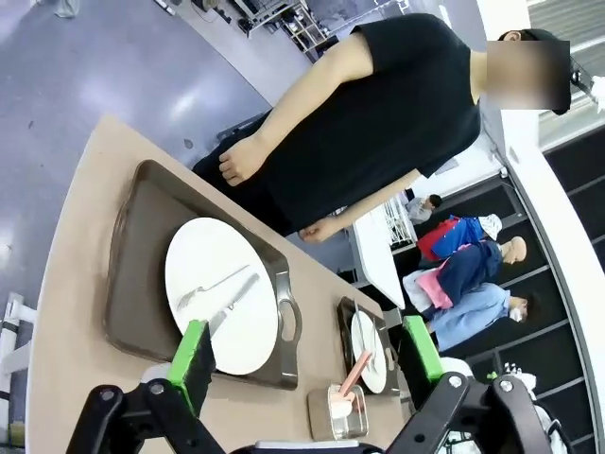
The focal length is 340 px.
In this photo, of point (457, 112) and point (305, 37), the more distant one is point (305, 37).
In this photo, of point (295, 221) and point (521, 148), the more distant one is point (521, 148).
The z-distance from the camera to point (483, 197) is 479 cm.
